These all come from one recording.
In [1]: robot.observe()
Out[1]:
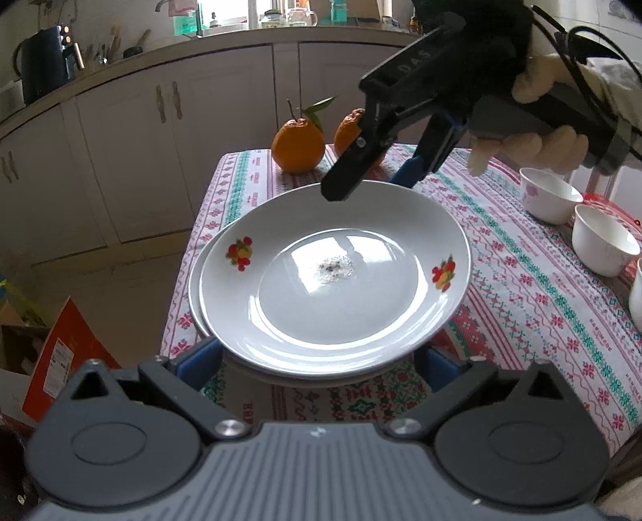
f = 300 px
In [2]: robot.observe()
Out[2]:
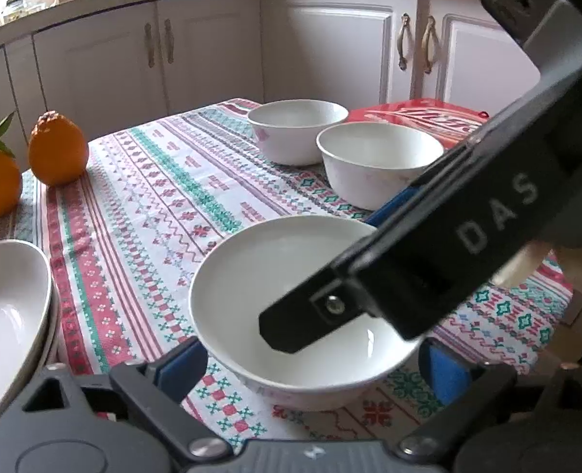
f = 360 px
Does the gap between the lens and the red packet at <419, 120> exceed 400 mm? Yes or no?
Yes
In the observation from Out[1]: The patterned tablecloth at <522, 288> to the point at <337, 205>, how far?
192 mm
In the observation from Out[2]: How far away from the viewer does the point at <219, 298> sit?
167 mm
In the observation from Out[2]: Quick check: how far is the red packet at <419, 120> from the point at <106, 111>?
888 mm
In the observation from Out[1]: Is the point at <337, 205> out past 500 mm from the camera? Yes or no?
No
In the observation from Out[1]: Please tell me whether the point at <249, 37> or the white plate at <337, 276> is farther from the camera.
The point at <249, 37>
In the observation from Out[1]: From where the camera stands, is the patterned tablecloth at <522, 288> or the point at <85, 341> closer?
The patterned tablecloth at <522, 288>
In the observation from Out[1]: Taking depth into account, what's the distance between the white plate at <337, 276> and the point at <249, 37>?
938 mm
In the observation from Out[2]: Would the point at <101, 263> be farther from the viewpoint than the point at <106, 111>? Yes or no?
No
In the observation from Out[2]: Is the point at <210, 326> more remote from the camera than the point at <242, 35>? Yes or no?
No
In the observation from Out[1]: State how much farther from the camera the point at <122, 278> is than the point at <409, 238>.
887 mm
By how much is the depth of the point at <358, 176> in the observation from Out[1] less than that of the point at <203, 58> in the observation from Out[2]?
899 mm
